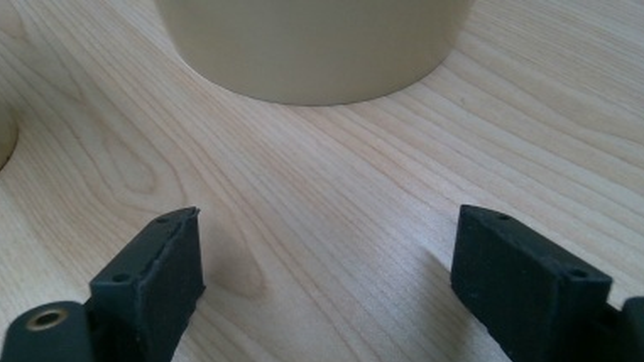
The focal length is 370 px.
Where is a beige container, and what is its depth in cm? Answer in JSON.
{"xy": [289, 51], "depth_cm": 11.8}
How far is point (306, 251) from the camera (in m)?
0.109
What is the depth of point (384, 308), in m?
0.100
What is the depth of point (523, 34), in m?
0.158
